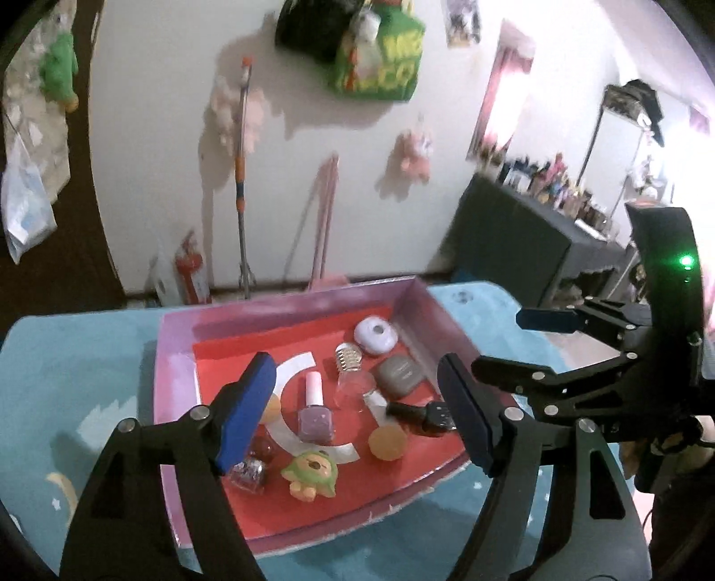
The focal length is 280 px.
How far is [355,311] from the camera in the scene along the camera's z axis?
1.133 ft

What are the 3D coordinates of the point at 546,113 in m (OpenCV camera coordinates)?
(1.197, -1.073, 1.155)

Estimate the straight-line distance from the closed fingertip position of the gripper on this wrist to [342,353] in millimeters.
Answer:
201

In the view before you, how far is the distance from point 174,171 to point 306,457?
1114 millimetres

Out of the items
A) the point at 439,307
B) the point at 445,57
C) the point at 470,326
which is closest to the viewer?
the point at 439,307

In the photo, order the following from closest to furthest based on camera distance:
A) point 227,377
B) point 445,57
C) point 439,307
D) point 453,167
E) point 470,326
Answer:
point 227,377 < point 439,307 < point 470,326 < point 445,57 < point 453,167

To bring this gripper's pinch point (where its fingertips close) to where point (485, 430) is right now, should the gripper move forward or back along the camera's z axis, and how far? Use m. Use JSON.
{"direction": "back", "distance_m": 0.065}

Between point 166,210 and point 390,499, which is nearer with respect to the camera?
point 390,499

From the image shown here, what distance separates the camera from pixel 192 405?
0.756ft

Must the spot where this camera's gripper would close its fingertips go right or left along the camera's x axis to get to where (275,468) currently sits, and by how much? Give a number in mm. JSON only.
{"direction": "left", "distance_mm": 72}

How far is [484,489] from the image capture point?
210mm

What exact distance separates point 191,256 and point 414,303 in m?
1.05

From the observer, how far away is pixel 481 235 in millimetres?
1310

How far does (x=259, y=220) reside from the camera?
1.14 meters

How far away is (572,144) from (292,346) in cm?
229.4

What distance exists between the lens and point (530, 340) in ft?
1.33

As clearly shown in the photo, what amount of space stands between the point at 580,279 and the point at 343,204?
1.84 meters

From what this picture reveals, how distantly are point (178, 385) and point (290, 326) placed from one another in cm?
14.5

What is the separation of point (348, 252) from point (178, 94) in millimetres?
1094

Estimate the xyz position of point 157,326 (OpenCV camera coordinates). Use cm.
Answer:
(-26.0, 5.5, 29.4)

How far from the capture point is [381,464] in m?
0.23

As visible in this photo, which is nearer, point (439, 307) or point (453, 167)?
point (439, 307)

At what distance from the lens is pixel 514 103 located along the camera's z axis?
107.6 centimetres

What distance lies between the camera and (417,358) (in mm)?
341

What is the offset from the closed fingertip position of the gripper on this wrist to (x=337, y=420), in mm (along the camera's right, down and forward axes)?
(-18, 105, 129)

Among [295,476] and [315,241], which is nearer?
[295,476]

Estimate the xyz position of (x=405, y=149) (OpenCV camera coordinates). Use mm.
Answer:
(218, -589, 1087)
